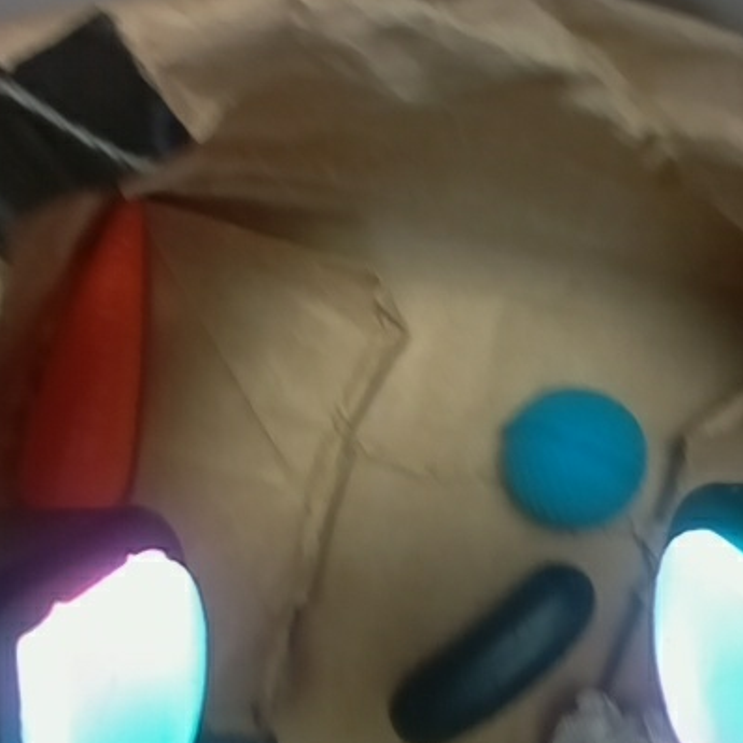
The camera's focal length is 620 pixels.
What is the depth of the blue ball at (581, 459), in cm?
17.1
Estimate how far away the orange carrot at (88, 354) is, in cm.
18.0
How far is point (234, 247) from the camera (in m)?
0.204
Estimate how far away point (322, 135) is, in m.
0.175
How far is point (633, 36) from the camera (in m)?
0.102
